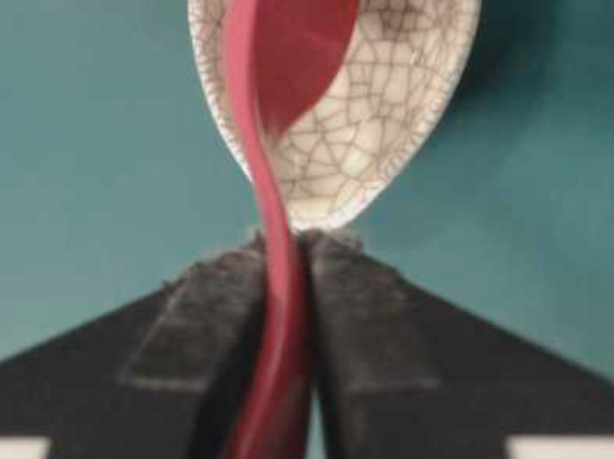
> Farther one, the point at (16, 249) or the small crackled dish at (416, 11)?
point at (16, 249)
